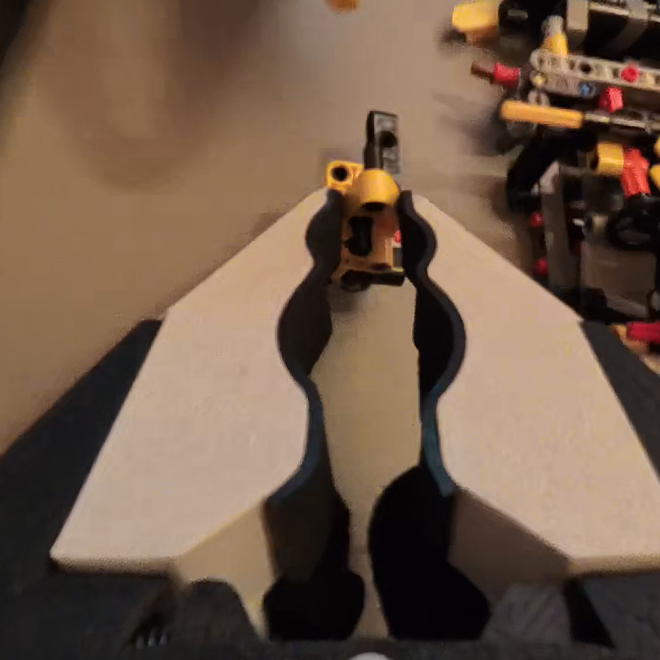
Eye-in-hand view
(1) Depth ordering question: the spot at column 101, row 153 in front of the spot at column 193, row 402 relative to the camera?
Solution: no
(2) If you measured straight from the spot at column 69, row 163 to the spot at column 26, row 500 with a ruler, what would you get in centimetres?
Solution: 13.5 centimeters
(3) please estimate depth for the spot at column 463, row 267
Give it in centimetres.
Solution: 10.5 centimeters
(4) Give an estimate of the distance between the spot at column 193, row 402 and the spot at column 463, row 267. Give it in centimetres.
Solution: 5.0 centimeters
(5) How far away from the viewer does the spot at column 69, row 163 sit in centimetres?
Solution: 18.4 centimeters
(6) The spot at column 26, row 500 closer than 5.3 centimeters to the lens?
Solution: no
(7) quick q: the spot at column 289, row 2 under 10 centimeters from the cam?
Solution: no
